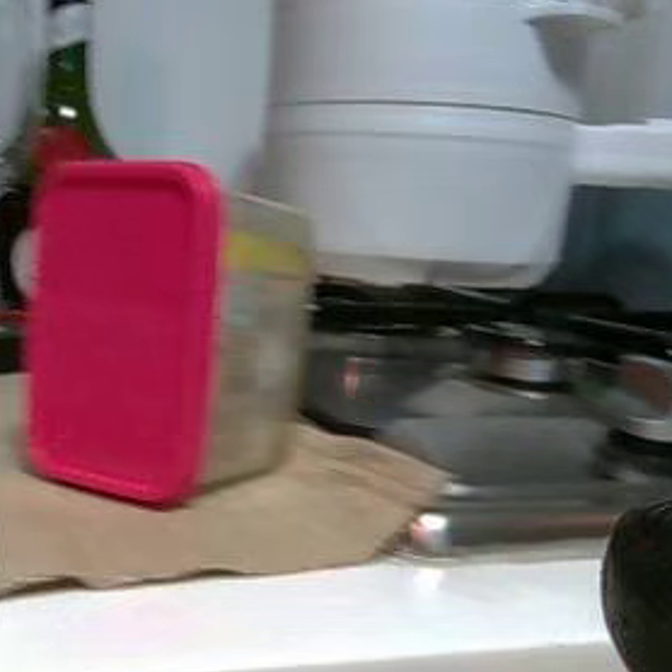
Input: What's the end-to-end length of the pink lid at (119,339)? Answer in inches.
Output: ~3.6 in
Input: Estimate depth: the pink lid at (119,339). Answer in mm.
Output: ~273 mm
